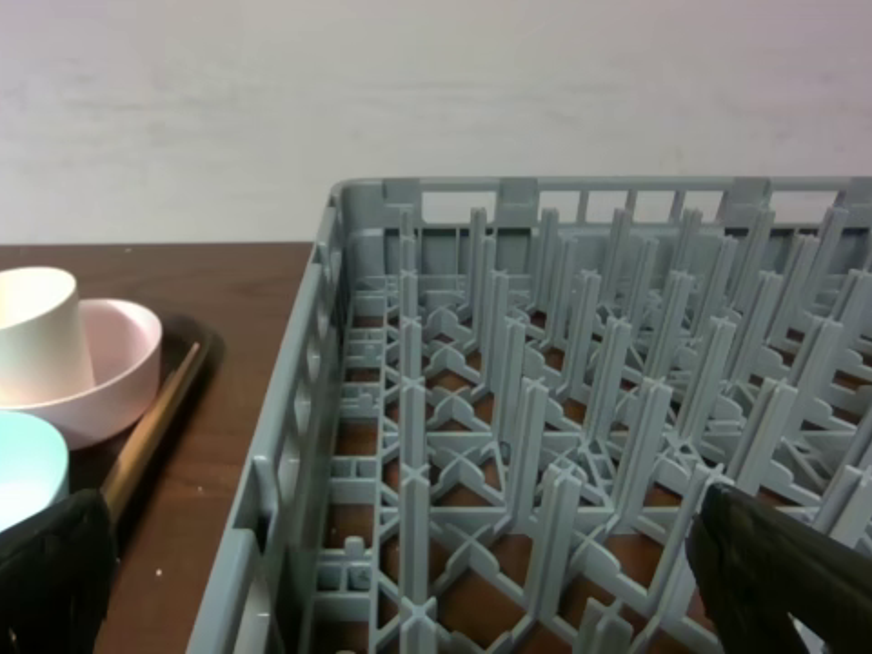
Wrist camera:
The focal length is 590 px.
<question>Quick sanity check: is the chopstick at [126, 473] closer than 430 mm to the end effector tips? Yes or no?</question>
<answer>Yes</answer>
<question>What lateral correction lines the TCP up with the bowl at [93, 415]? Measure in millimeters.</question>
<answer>Left 168 mm</answer>
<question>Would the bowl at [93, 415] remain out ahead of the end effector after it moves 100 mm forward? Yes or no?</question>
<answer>Yes</answer>
